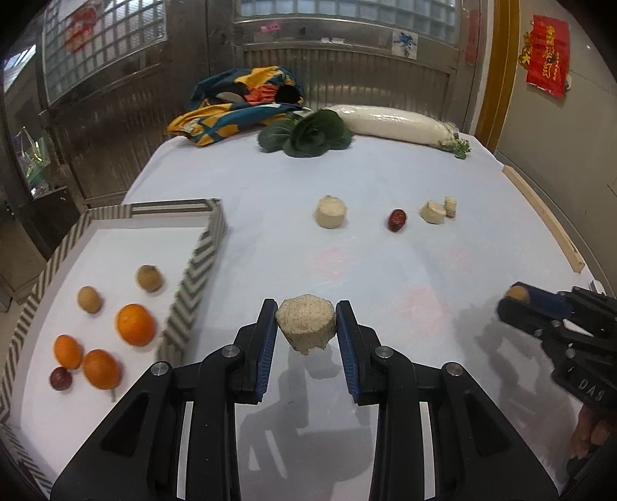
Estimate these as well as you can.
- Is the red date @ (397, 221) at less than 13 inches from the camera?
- Yes.
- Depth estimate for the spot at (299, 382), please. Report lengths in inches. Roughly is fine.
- 6 inches.
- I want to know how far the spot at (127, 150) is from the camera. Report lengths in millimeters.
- 611 millimeters.
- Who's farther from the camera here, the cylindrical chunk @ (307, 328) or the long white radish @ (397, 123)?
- The long white radish.
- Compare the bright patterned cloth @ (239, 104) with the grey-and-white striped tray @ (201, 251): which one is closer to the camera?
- The grey-and-white striped tray.
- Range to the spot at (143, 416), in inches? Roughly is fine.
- 2 inches.
